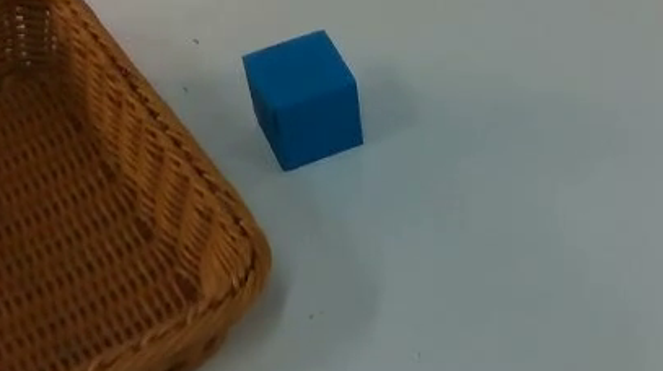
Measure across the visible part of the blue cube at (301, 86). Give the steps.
Real size ≈ 6.7 cm
Edges: (286, 41), (325, 157)
Apparent size = √((325 − 286)² + (157 − 41)²) = 122 px
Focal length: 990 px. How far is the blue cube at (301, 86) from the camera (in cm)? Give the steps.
Depth = focal length × real size ÷ apparent size = 990 × 6.7 ÷ 122 = 54.4 cm
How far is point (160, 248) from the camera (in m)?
0.523
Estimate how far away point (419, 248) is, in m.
0.529
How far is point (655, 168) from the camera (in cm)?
55.4
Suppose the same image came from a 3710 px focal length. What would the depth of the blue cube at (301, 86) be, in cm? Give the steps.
Depth = focal length × real size ÷ apparent size = 3710 × 6.7 ÷ 122 = 203.7 cm
